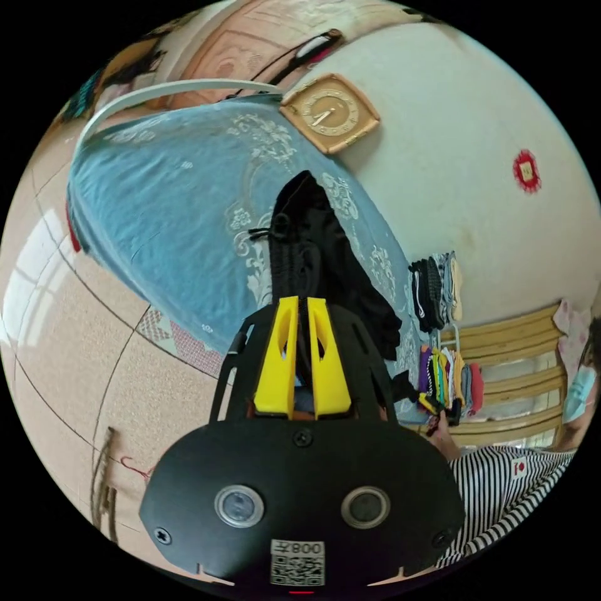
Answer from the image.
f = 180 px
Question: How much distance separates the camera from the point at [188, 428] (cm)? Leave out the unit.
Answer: 63.6

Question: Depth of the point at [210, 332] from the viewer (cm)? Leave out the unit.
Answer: 31.8

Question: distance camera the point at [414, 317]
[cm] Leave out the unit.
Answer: 101.8

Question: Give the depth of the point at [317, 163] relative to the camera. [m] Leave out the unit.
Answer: 0.652

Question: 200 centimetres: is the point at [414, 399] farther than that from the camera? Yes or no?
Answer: no

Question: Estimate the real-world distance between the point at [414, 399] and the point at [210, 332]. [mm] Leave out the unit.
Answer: 1129

